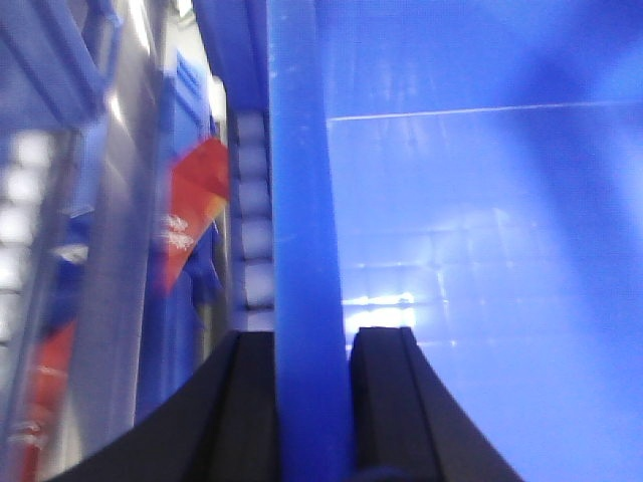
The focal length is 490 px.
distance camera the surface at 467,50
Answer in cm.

roughly 28.8 centimeters

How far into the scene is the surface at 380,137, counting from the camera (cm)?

roughly 33.4 centimeters

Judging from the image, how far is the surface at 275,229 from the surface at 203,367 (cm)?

roughly 3.6 centimeters

